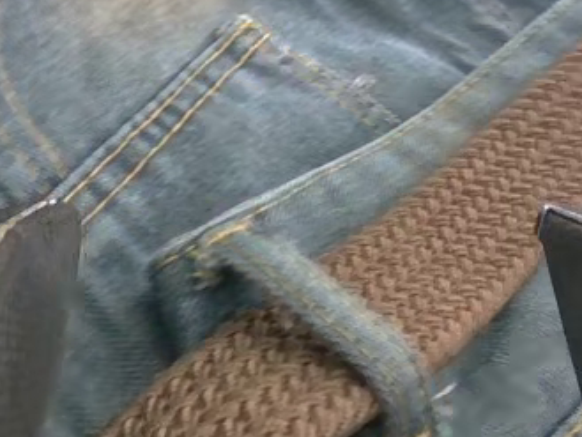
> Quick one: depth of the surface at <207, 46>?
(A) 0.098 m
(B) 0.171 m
(B)
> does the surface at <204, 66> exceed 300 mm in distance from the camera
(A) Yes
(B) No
(B)
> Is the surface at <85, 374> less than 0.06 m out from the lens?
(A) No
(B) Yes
(A)
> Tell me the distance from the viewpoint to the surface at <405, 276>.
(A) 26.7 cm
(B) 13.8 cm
(B)
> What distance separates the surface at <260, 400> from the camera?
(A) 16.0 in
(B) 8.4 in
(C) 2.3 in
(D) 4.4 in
(D)
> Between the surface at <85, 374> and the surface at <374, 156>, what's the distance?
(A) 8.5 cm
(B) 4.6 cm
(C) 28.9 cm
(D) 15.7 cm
(A)
